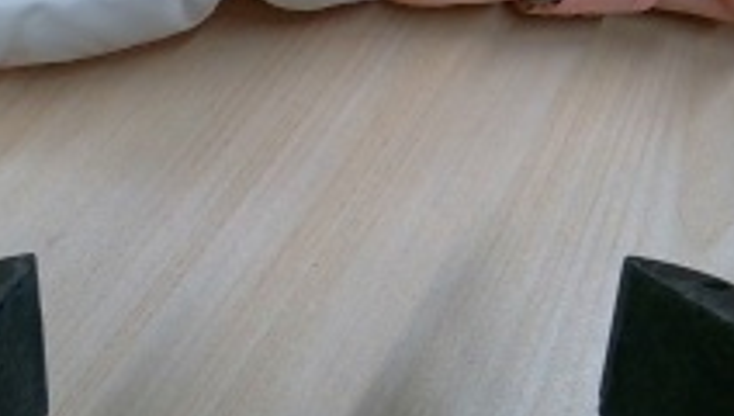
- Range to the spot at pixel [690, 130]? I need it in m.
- Approximately 0.171 m.
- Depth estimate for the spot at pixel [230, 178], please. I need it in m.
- Approximately 0.140 m.
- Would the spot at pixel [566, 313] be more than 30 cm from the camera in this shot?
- No.
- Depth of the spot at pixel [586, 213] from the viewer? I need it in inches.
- Approximately 6.1 in.
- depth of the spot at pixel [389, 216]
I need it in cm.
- Approximately 14.4 cm.
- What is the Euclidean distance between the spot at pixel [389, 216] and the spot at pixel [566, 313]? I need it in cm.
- Approximately 3.7 cm.
